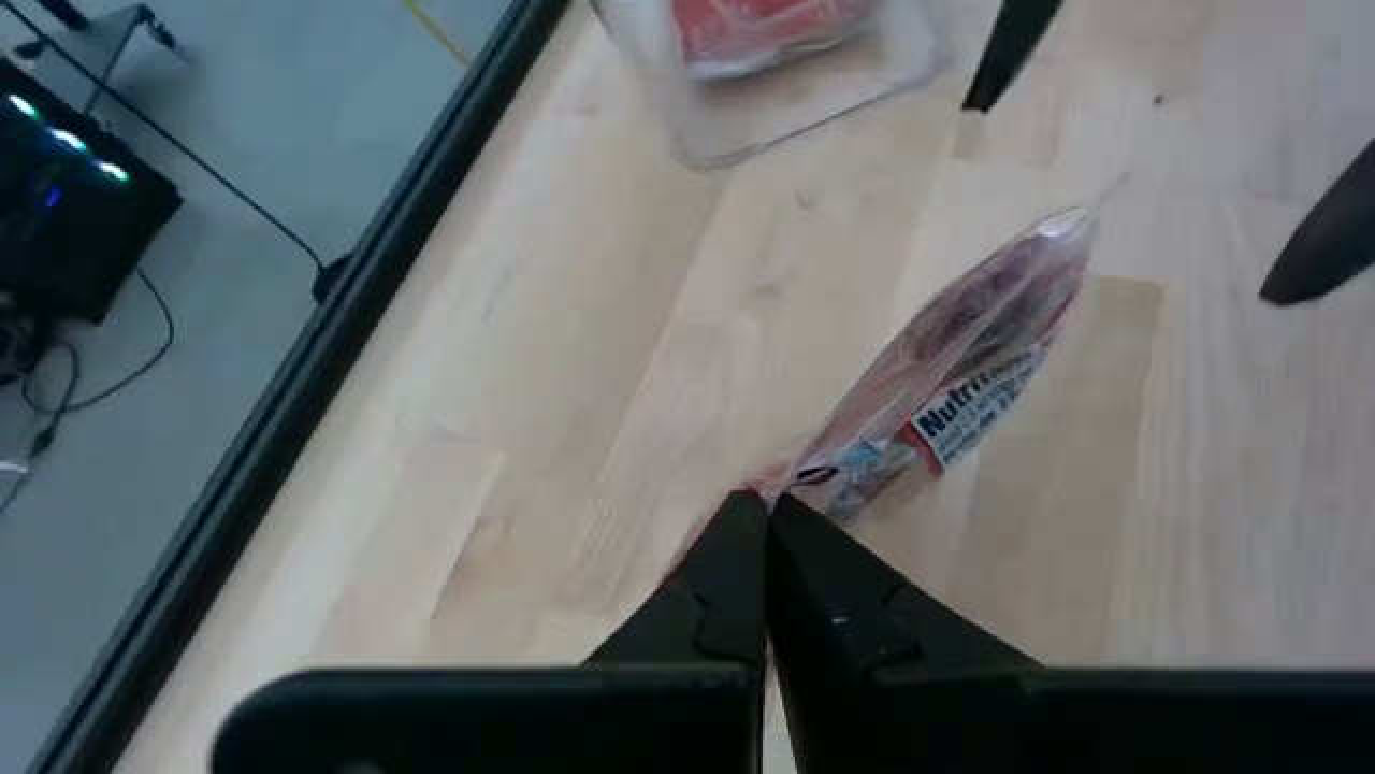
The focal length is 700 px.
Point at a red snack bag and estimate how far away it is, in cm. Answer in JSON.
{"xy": [737, 33], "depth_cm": 32.4}
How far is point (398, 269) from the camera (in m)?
0.369
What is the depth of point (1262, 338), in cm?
23.9
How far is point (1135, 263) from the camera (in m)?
0.264
